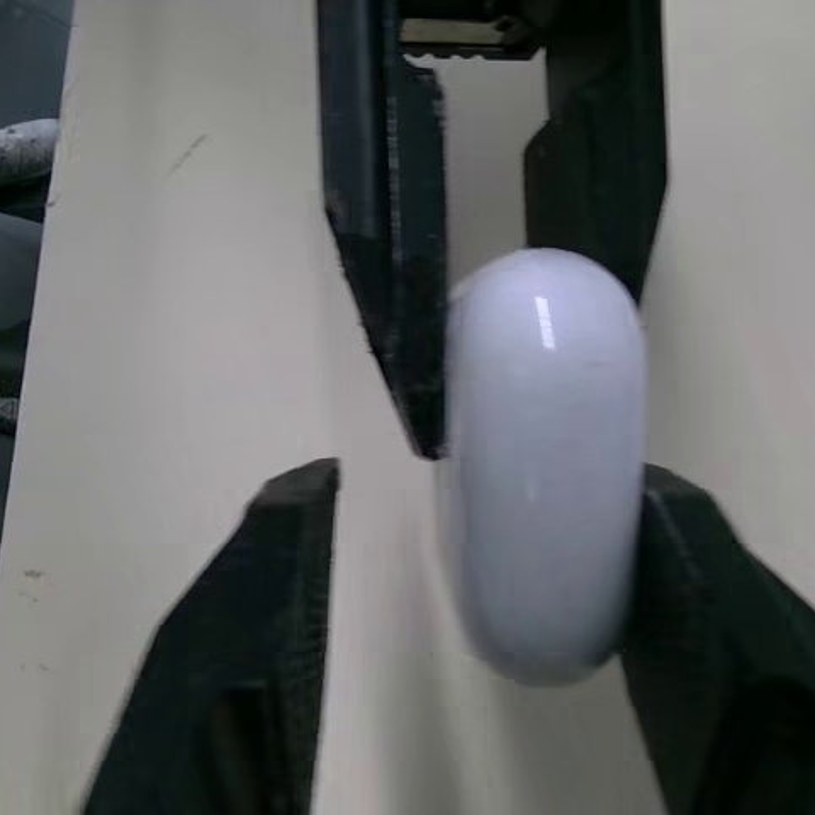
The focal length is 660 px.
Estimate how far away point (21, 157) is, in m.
1.001
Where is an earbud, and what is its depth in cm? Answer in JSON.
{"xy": [547, 365], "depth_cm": 7.3}
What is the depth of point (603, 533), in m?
0.071
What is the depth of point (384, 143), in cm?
8.1
